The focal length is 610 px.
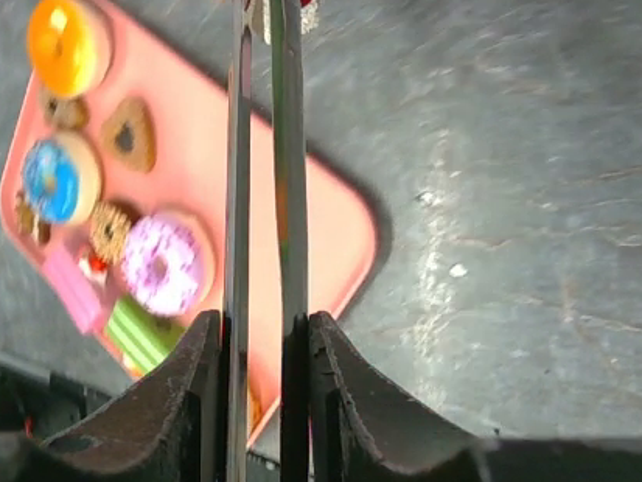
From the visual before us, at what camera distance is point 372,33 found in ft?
1.081

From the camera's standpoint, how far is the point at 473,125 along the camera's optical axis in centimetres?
31.1

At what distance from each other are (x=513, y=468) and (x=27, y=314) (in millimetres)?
568

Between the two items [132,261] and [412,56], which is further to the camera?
[132,261]

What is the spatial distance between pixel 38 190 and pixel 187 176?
12.8 centimetres

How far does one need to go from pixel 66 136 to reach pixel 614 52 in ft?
1.160

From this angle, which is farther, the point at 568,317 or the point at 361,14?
the point at 361,14

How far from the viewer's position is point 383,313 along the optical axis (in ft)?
1.149

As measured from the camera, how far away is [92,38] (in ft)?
1.299

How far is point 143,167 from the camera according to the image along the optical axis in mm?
412

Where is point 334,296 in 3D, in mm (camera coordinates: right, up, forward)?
(8, -33, 361)

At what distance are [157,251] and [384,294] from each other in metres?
0.148

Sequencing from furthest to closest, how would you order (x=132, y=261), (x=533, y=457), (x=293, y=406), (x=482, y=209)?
(x=132, y=261), (x=482, y=209), (x=293, y=406), (x=533, y=457)

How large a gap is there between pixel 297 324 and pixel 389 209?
21.0 cm

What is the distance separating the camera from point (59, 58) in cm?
41.0

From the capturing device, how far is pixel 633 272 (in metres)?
0.285

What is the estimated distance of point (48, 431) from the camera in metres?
0.520

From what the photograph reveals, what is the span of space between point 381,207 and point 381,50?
0.274 feet

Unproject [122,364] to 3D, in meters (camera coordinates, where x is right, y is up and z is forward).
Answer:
(-0.158, -0.098, 0.471)

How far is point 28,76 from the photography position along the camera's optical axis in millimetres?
479

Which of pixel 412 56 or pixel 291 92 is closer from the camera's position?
pixel 291 92

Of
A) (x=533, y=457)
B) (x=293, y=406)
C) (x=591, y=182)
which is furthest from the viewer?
(x=591, y=182)

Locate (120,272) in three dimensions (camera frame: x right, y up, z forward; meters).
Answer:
(-0.152, -0.024, 0.452)
